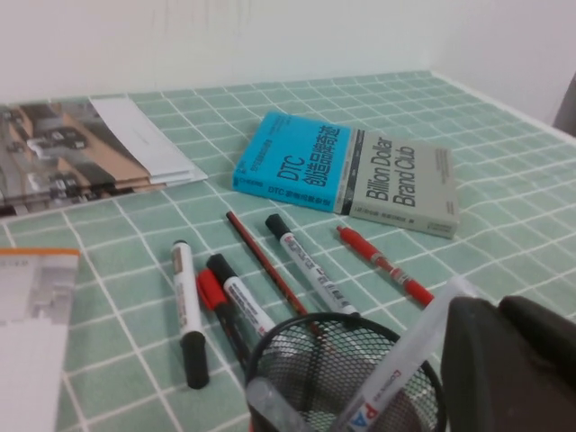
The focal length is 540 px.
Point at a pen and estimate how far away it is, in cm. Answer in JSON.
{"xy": [193, 341], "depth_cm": 34.4}
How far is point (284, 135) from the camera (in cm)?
58.7
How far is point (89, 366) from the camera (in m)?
0.343
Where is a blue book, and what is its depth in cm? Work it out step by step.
Location: (315, 164)
Opposite edges: (246, 149), (455, 194)
Apparent size = √((455 − 246)² + (194 − 149)²) = 214 px
Real size ≈ 21.1 cm
Distance from the camera = focal length × real size / apparent size = 540 × 21.1 / 214 = 53.2 cm
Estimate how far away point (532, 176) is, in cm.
63.9
